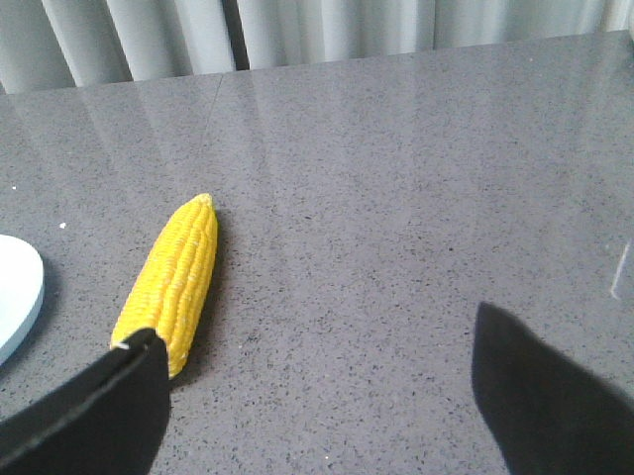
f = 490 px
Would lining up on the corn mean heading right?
no
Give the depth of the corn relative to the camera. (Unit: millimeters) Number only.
309
